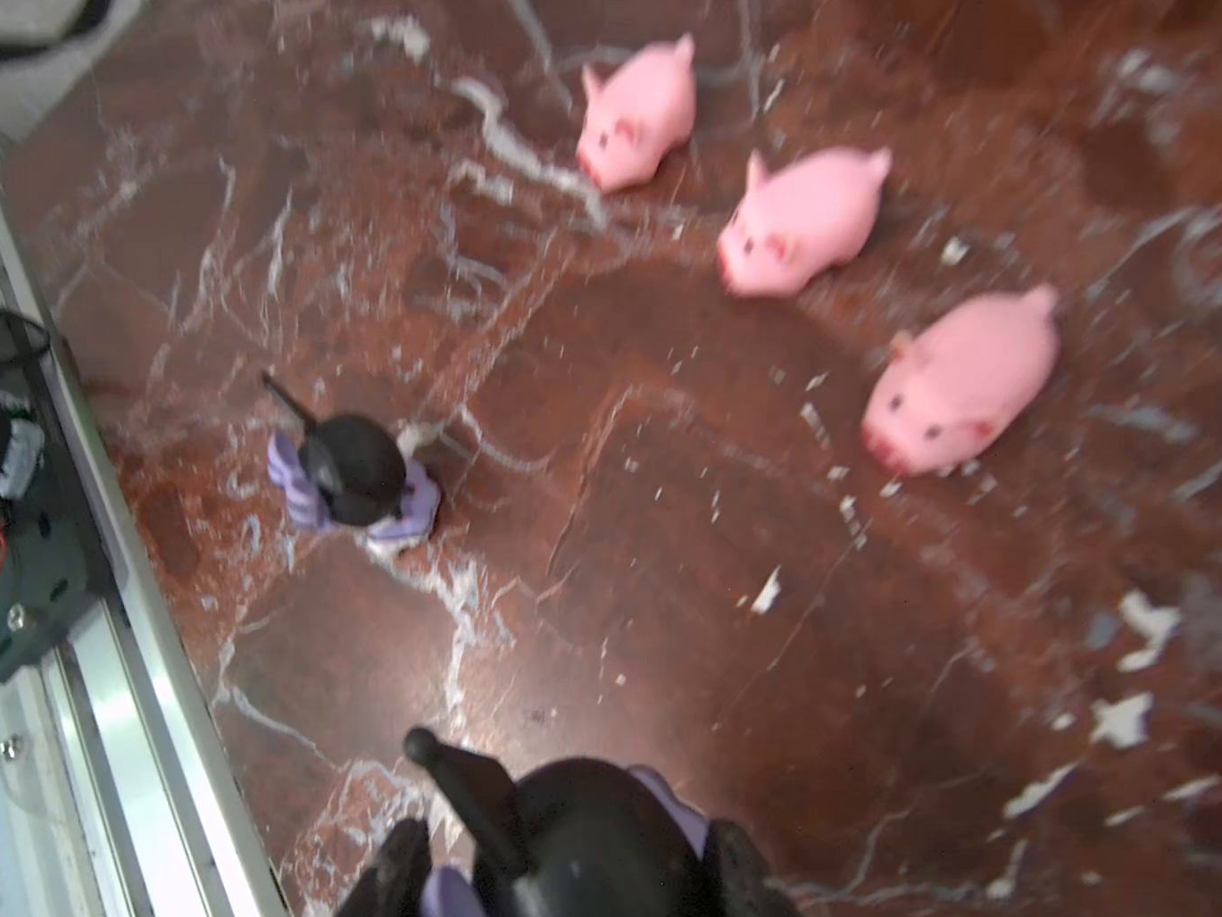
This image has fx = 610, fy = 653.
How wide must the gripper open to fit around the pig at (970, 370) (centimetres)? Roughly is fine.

3

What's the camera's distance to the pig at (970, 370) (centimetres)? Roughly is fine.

15

